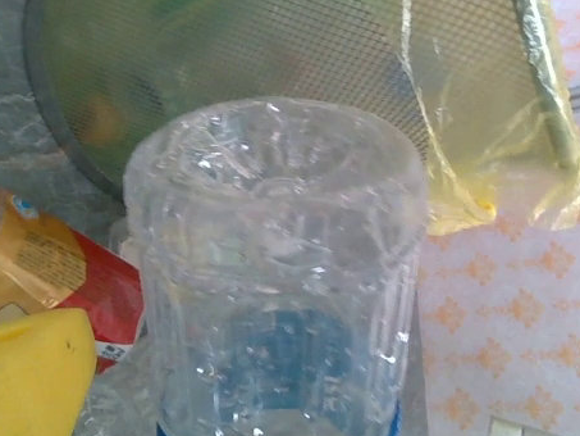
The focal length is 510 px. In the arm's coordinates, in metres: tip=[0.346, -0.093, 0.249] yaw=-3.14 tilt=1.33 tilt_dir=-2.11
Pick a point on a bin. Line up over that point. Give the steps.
Bin: pixel (316, 3)
Going straight down, the gripper lands: left of the image
Error right in the image ~ 0.045 m
Error up in the image ~ 0.142 m
Image right, in the arm's axes = (cos(yaw), sin(yaw)) = (cos(-3.14), sin(-3.14)) = (-1.000, -0.002)
Image up, in the arm's axes = (-sin(yaw), cos(yaw)) = (0.002, -1.000)
Move = error right * image right + error up * image up = 0.045 * (-1.000, -0.002) + 0.142 * (0.002, -1.000) = (-0.045, -0.142) m
New position = tip + move = (0.346, -0.093) + (-0.045, -0.142) = (0.301, -0.235) m
Length of the move = sqrt((-0.045)**2 + (-0.142)**2) = 0.149 m
Lined up to begin with (within 0.02 m)? 0.149 >= 0.02, so no
